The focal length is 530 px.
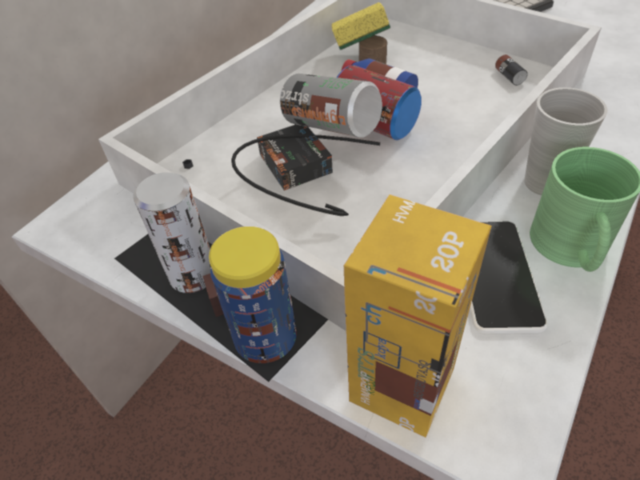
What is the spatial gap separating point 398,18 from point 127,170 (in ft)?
1.933

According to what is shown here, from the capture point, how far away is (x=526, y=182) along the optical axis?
659 millimetres

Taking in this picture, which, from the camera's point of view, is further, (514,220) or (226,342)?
(514,220)

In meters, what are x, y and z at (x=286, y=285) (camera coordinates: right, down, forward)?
(-0.030, 0.039, 0.458)

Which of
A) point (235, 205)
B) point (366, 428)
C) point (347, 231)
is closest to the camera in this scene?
point (366, 428)

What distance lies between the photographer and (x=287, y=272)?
540 mm

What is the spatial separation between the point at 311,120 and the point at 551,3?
0.605m

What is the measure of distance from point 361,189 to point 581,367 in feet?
1.053

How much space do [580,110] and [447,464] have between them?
425 mm

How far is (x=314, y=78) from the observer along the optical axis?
66.3 centimetres

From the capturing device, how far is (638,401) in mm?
1152

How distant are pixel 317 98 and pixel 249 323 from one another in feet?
1.021

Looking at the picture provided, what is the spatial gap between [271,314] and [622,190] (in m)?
0.390

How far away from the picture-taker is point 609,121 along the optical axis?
0.741 m

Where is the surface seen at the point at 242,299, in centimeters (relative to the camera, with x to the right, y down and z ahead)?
(-6.4, 4.9, 43.2)

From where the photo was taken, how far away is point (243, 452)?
112.8 centimetres

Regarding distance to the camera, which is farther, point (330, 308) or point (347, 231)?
point (347, 231)

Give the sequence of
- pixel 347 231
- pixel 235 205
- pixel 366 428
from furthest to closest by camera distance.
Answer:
pixel 235 205, pixel 347 231, pixel 366 428

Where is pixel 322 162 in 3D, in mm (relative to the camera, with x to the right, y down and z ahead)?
(4, -100, 675)

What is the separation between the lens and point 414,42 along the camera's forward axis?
36.08 inches

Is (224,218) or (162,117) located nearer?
(224,218)

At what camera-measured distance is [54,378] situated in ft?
4.188

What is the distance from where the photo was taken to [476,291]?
21.62 inches
